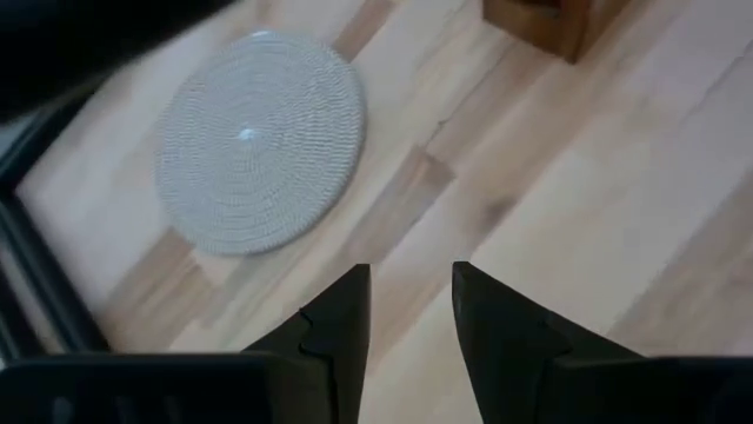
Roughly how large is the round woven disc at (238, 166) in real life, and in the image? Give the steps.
Real span ~ 19.7 cm
Endpoints: (181, 232), (337, 54)
Span in pixels = sqrt((337 - 181)**2 + (232 - 54)**2) = 237 px
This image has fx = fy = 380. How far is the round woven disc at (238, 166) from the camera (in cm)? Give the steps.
Distance from the camera = focal length * real span / span in pixels = 380 * 19.7 / 237 = 31.6 cm
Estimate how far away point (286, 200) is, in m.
0.296
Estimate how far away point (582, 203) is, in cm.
24.0
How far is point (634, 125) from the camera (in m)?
0.241
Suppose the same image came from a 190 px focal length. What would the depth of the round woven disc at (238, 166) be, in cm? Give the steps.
Distance from the camera = focal length * real span / span in pixels = 190 * 19.7 / 237 = 15.8 cm
